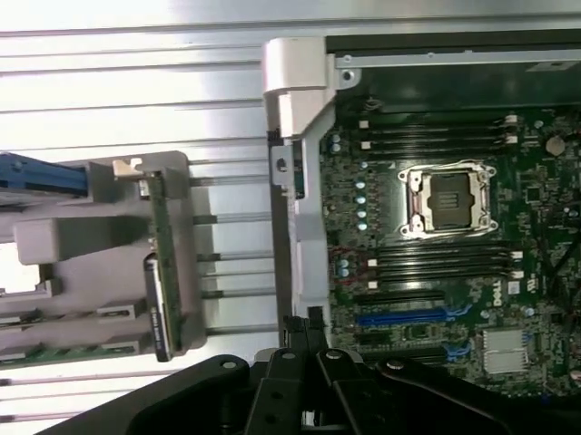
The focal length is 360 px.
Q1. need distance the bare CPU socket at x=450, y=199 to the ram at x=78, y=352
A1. ~403 millimetres

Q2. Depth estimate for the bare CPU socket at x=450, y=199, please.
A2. ~361 millimetres

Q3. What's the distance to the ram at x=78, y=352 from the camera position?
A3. ~351 millimetres

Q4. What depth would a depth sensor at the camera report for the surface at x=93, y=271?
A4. ~360 millimetres

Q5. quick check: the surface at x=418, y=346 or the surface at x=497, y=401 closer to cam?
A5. the surface at x=497, y=401

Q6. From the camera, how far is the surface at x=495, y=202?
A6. ~364 millimetres

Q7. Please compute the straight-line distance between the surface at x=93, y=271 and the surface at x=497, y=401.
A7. ~372 millimetres

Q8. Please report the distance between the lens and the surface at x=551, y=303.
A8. ~370 millimetres

